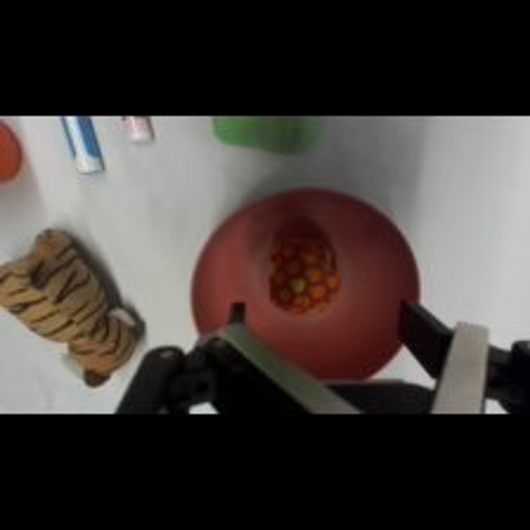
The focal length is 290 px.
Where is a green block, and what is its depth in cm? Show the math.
Position in the image: (289, 136)
Opposite edges: (216, 134), (313, 134)
Size in pixels = 313 - 216 = 97 px
Actual size ≈ 7.4 cm
Distance = focal length · actual size / size in pixels = 290 · 7.4 / 97 = 22.1 cm
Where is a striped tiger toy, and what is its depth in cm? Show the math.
Position in the image: (50, 292)
Opposite edges: (21, 258), (125, 361)
Size in pixels = √((125 - 21)² + (361 - 258)²) = 146 px
Actual size ≈ 11.7 cm
Distance = focal length · actual size / size in pixels = 290 · 11.7 / 146 = 23.2 cm
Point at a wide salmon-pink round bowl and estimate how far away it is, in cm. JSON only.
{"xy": [356, 337], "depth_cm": 25.9}
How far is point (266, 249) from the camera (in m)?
0.259
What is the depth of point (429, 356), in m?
0.121
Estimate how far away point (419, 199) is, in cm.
24.8
